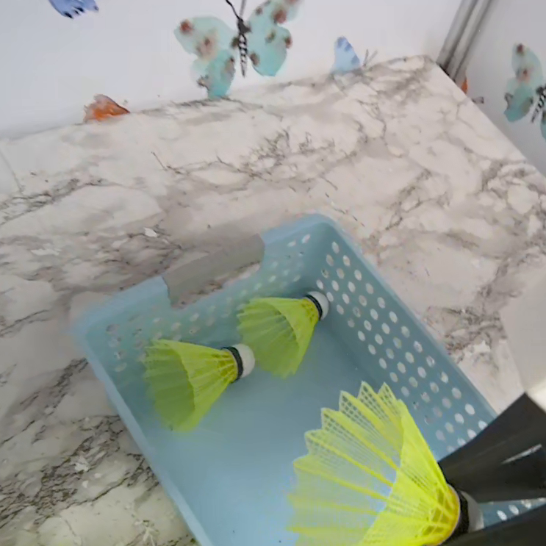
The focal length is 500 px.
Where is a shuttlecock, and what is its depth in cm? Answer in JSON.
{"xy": [274, 320], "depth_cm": 39.6}
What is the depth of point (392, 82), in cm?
69.9
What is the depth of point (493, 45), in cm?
74.3
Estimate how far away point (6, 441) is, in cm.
33.7
